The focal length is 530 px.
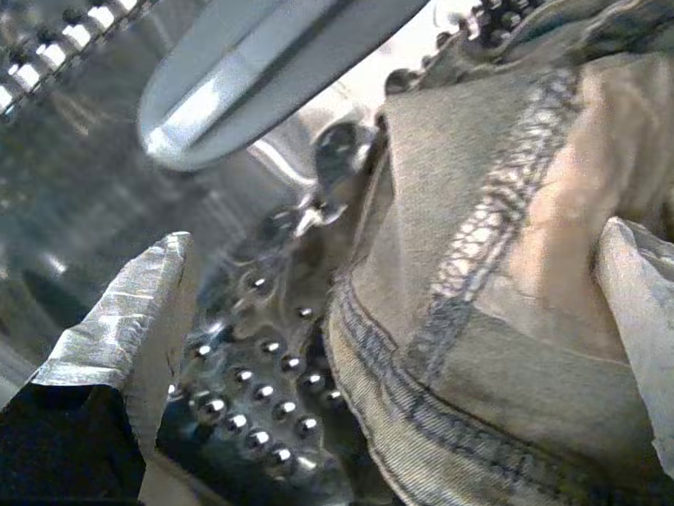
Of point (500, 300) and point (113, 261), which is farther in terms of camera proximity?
point (113, 261)

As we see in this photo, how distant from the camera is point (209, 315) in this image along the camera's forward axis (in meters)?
0.21

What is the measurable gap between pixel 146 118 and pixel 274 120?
5.1 cm

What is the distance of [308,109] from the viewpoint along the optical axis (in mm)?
235

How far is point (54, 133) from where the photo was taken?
7.55 inches

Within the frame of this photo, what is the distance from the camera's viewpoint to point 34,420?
0.07m

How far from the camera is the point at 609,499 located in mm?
114

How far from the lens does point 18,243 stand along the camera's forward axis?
187mm

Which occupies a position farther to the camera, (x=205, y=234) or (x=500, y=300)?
(x=205, y=234)

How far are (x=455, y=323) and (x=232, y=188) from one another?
0.13 meters

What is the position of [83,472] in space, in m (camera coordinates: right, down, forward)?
(-0.032, 0.028, 0.067)

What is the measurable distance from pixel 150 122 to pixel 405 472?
0.510 ft

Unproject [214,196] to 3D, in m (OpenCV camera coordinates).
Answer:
(-0.050, -0.023, 0.217)

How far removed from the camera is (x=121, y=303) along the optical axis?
93mm

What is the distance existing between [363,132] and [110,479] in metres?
0.19

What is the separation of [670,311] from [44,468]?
9.3 cm

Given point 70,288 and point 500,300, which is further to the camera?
point 70,288

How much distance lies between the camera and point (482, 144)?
0.12 meters

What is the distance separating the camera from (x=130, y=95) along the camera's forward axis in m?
0.20

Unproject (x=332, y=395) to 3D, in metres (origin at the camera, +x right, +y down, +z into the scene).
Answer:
(-0.002, 0.057, 0.211)

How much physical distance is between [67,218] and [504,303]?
158 mm
